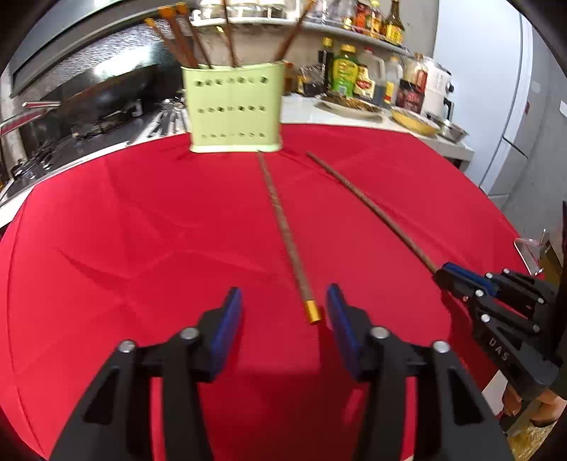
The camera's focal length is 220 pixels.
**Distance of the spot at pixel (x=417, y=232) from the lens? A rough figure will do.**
Roughly 8 in.

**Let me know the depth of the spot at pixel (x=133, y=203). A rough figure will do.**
8 in, roughly.

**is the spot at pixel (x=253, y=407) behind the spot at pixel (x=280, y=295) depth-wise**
nope

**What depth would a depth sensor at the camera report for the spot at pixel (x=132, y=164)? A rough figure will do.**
11 in or so.

